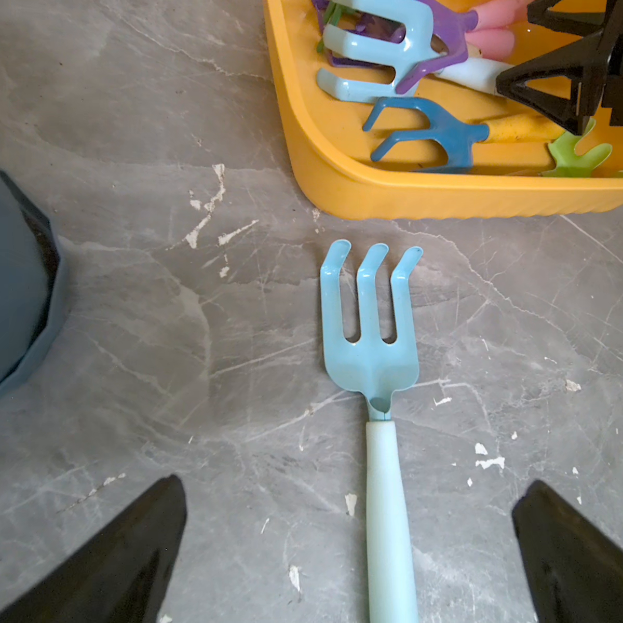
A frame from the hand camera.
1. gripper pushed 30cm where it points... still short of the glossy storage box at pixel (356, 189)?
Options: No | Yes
No
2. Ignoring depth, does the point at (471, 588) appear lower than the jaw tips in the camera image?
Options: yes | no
yes
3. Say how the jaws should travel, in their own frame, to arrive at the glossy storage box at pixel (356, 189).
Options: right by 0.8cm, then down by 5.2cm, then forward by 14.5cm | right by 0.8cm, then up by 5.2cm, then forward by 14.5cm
right by 0.8cm, then up by 5.2cm, then forward by 14.5cm
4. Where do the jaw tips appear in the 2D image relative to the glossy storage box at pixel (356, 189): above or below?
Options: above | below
below
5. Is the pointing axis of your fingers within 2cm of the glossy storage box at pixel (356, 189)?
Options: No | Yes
No
